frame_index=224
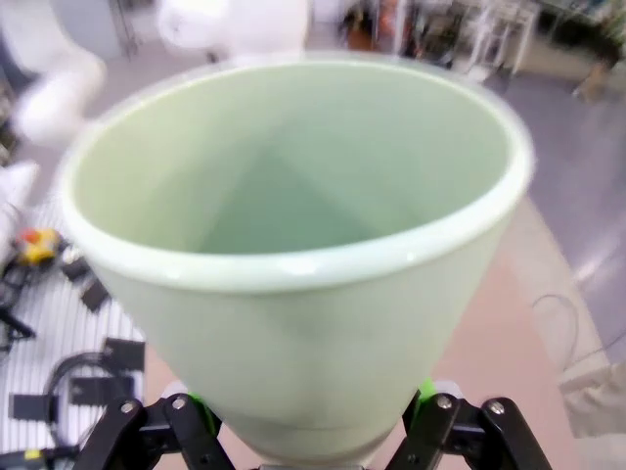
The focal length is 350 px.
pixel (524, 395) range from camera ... 41.8 centimeters.
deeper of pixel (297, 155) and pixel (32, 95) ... Pixel (32, 95).
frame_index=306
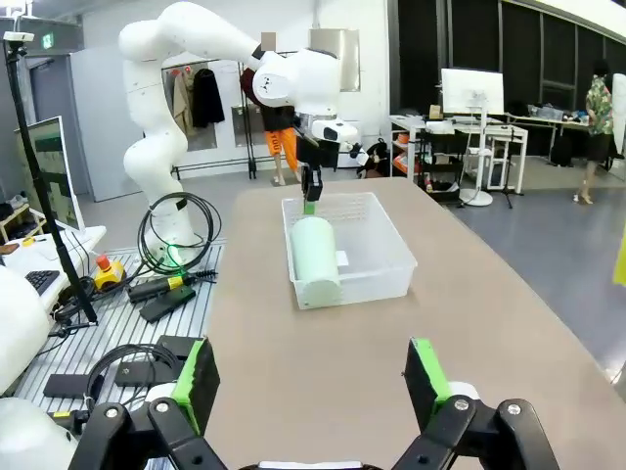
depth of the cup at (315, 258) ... 59.8 centimeters.
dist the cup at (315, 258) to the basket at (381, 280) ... 11.7 centimeters.
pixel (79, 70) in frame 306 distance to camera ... 326.3 centimeters.
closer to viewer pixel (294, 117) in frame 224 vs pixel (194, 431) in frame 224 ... Pixel (194, 431) in frame 224.
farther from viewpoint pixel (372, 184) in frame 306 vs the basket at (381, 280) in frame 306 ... Pixel (372, 184) in frame 306.
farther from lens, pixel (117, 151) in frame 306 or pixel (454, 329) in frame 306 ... Pixel (117, 151) in frame 306.
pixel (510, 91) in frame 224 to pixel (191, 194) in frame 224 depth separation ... 243.0 centimeters.
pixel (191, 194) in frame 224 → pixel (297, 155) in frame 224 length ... 3.5 centimeters.
